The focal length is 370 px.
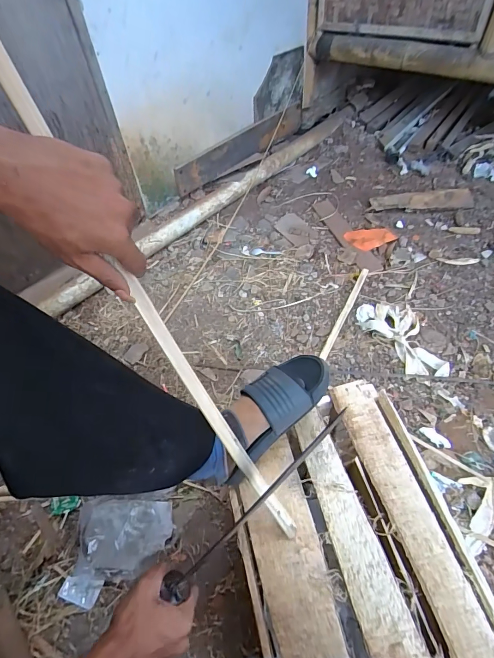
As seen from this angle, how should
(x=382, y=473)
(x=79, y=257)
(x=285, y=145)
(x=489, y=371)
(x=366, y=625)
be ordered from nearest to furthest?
(x=79, y=257) < (x=366, y=625) < (x=382, y=473) < (x=489, y=371) < (x=285, y=145)

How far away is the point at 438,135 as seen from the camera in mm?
1984

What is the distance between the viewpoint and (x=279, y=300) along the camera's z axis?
1417mm

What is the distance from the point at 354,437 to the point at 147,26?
4.990 feet

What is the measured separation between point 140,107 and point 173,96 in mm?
158

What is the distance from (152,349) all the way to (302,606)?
972 mm

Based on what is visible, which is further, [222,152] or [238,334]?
[222,152]

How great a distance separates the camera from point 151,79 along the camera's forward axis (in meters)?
1.502

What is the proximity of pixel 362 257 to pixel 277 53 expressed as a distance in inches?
43.16

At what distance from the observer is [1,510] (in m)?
0.981

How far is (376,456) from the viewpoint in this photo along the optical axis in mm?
614

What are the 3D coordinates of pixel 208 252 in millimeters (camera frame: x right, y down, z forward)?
(-168, -338, 1632)

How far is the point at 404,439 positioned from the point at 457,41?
1.858 m

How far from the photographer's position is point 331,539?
0.550 metres

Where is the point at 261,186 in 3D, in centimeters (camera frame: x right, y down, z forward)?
(7.2, -73.1, 189.6)

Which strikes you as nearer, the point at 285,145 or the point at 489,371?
the point at 489,371

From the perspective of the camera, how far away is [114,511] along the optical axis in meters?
0.949

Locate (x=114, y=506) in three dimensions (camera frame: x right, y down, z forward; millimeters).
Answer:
(-340, 458, 951)

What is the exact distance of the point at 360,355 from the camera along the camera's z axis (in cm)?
124.4

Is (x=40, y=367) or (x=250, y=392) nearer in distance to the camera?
(x=40, y=367)

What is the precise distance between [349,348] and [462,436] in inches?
16.24

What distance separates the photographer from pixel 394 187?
71.84 inches

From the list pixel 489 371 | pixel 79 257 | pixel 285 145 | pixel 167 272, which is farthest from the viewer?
pixel 285 145
